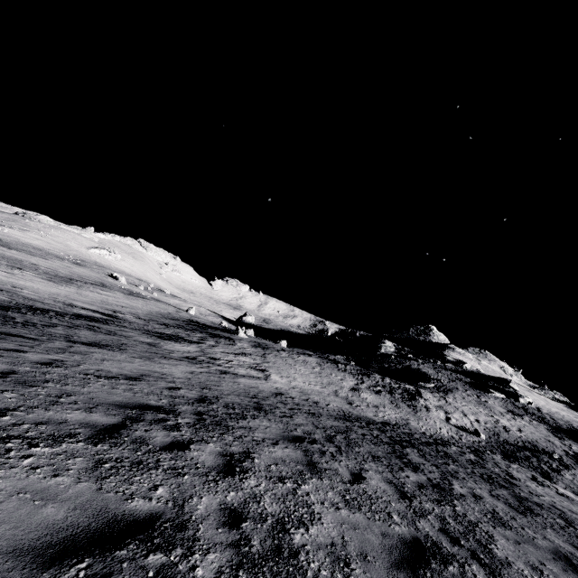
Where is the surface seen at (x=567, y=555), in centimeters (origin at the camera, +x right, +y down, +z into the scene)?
(574, 549, 595)

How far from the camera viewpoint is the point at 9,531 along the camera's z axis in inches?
99.6

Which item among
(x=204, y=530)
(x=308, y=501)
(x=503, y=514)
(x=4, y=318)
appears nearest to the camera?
(x=204, y=530)

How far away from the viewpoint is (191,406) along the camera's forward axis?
788cm

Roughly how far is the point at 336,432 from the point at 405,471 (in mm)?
2688

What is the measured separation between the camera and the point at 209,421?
23.6 ft

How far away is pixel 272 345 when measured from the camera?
3362cm

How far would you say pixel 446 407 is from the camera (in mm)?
26031

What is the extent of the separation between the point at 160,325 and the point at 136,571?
77.2ft

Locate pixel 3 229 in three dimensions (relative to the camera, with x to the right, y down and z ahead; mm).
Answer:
(-59838, -12384, 60500)

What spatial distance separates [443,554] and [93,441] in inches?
225

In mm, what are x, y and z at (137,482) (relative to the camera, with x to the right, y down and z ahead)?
(-1993, 2552, 3807)

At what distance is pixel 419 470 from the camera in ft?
28.7

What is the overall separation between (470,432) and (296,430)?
64.1 feet

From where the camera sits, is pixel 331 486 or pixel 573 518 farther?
pixel 573 518

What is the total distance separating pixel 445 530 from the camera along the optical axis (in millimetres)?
5324

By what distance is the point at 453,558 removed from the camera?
444 cm

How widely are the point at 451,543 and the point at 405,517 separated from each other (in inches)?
29.4

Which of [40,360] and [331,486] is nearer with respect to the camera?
[331,486]

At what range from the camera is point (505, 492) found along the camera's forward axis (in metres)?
9.27

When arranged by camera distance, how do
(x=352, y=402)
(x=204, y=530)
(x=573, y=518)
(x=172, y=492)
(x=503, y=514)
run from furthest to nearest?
(x=352, y=402) > (x=573, y=518) > (x=503, y=514) > (x=172, y=492) > (x=204, y=530)

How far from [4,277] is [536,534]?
29595 millimetres
